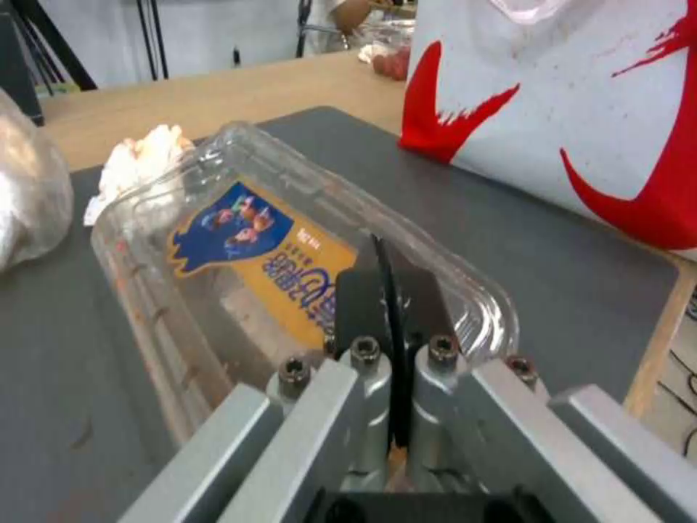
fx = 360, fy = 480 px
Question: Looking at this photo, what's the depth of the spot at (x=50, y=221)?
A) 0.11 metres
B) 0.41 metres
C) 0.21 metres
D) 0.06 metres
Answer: C) 0.21 metres

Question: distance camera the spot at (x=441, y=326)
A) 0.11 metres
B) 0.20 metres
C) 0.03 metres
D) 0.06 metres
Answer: A) 0.11 metres

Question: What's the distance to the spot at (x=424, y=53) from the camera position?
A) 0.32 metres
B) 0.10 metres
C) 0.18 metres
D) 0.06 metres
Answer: A) 0.32 metres

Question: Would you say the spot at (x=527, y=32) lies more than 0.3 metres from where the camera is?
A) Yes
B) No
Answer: B) No

